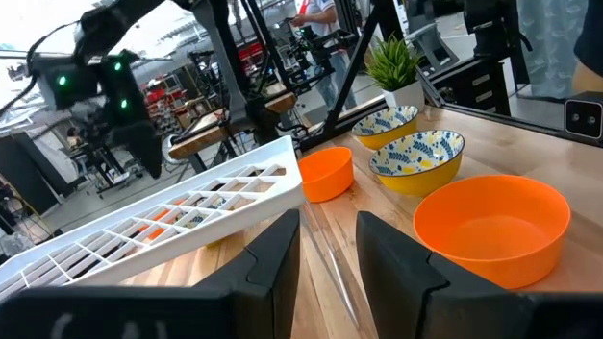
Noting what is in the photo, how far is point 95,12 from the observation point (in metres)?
0.49

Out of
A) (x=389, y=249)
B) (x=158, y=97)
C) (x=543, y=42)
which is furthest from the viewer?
(x=158, y=97)

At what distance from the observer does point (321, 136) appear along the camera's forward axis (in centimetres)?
79.3

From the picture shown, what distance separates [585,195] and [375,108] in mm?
538

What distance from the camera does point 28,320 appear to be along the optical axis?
35mm

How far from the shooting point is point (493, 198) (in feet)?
1.02

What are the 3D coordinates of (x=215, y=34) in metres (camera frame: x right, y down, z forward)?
(-0.182, -0.288, 0.664)

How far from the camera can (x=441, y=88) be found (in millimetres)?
748

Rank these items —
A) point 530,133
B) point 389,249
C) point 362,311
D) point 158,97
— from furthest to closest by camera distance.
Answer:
point 158,97 → point 530,133 → point 362,311 → point 389,249

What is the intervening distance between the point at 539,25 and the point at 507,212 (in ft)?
7.94

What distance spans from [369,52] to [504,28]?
36.5 cm

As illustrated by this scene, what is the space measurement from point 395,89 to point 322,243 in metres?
0.45

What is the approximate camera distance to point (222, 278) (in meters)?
0.06

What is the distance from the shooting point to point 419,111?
2.297 ft

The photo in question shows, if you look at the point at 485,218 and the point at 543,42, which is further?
the point at 543,42

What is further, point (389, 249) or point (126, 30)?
point (126, 30)

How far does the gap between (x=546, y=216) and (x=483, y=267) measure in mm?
97

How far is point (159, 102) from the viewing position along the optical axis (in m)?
3.35

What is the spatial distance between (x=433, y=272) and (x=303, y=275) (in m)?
0.33

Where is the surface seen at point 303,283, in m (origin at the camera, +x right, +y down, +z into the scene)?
(0.002, 0.133, 0.359)

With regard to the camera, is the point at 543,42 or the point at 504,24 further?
the point at 543,42

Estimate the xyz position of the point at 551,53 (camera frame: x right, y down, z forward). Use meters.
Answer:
(1.655, -0.771, 2.027)

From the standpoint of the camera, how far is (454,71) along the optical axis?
76.4 centimetres
